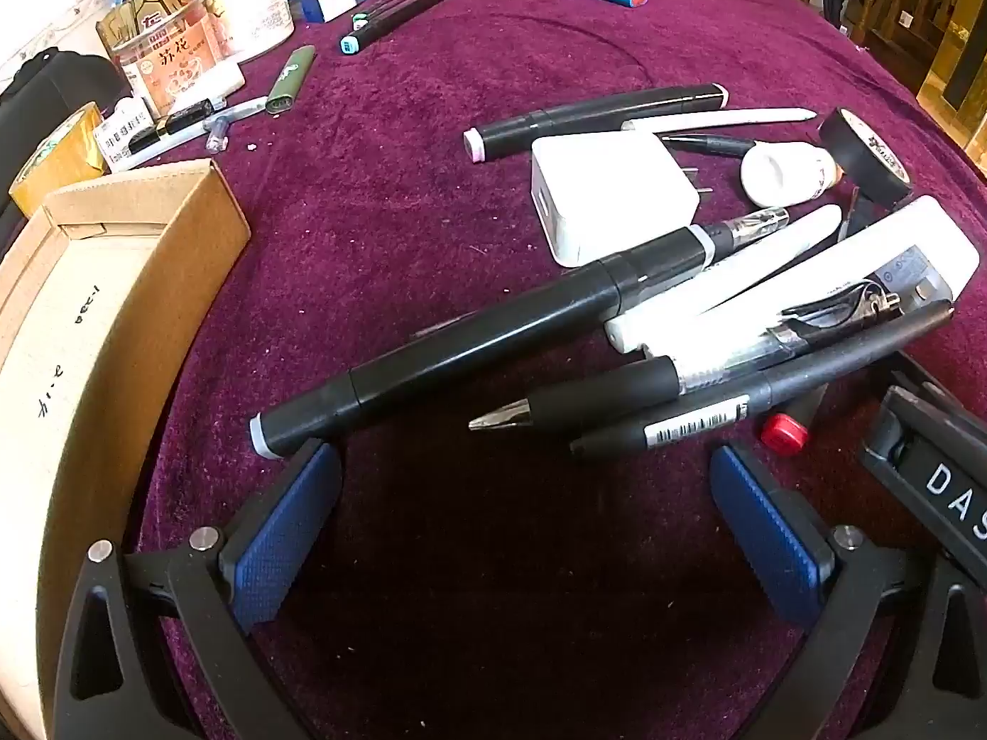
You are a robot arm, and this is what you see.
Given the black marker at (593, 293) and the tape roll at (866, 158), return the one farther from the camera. tape roll
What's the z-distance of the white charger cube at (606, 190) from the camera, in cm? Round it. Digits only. 14
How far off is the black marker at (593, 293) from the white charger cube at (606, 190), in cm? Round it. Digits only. 4
